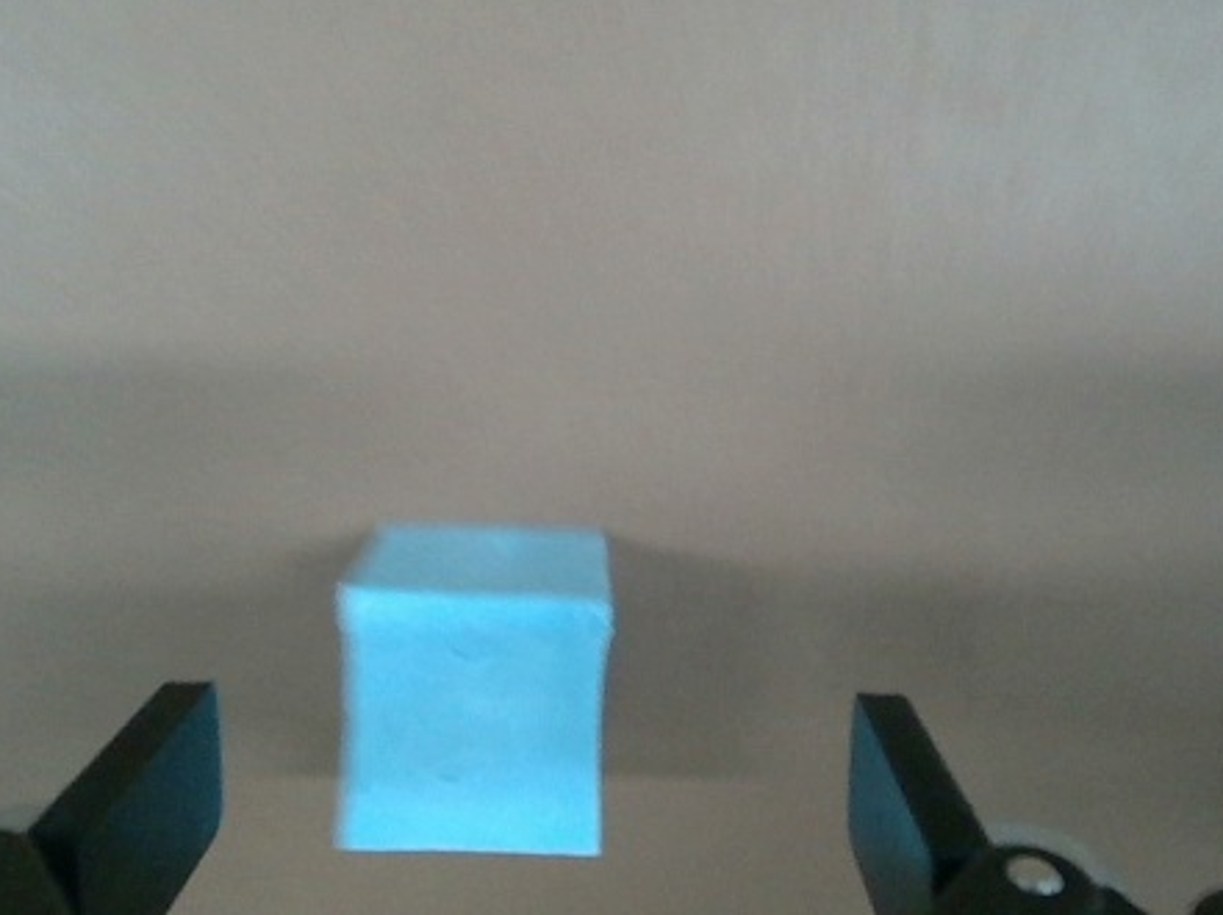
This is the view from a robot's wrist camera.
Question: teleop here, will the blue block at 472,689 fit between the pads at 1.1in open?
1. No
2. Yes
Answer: 1. No

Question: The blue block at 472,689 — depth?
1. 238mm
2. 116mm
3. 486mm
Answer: 1. 238mm

